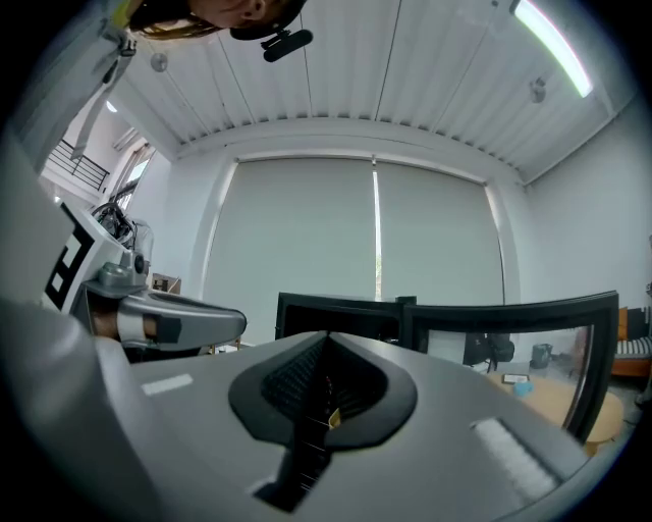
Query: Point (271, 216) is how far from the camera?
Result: Approx. 1.46 m
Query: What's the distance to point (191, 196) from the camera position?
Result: Approx. 1.35 m
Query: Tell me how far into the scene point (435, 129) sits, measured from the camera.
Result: Approx. 1.28 m
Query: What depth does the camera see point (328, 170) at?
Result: Approx. 1.55 m
